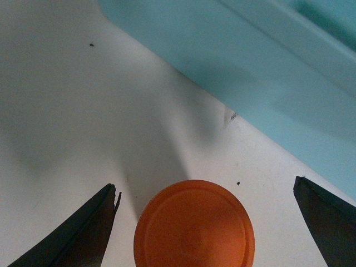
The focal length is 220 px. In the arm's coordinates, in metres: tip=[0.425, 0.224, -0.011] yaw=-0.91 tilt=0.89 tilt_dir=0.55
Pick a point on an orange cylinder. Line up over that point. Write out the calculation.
Orange cylinder: pixel (194, 228)
Going straight down, the gripper lands at: (195, 185)
Gap right in the picture ≈ -0.004 m
Gap up in the picture ≈ -0.018 m
Picture right, in the arm's axes = (cos(yaw), sin(yaw)) = (cos(-0.91), sin(-0.91)) = (0.614, -0.790)
Picture up, in the arm's axes = (-sin(yaw), cos(yaw)) = (0.790, 0.614)
Move = gap right × picture right + gap up × picture up = -0.004 × (0.614, -0.790) + (-0.018) × (0.790, 0.614) = (-0.017, -0.008) m
Goal = tip + move = (0.425, 0.224) + (-0.017, -0.008) = (0.408, 0.216) m
Length of the move = √((-0.017)² + (-0.008)²) = 0.019 m
Lined up already (within 0.02 m)? 0.019 < 0.02, so yes
